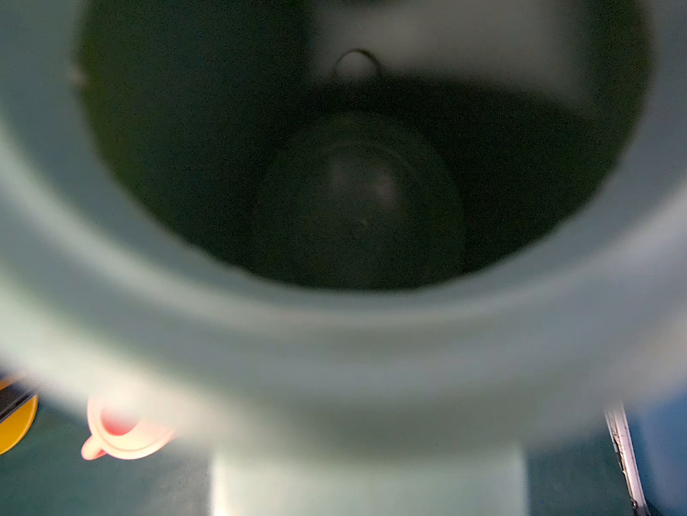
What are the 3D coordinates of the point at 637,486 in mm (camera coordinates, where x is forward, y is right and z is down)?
(342, 353, 255)

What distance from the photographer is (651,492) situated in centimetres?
33.5

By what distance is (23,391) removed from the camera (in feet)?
0.973

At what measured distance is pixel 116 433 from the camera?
0.909 feet

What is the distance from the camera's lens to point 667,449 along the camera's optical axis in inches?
12.62

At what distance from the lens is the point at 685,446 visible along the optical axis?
302 millimetres

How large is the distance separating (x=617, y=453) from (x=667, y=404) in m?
0.079

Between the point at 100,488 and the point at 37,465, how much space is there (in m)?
0.088

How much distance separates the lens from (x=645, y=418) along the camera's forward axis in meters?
0.347

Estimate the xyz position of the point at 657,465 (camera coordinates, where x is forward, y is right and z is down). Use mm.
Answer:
(332, 367, 226)

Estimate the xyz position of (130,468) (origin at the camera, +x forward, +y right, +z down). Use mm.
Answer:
(377, -262, 242)

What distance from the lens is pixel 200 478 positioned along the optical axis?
369 mm

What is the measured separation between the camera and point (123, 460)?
381mm

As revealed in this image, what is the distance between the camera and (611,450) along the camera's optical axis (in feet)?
1.148
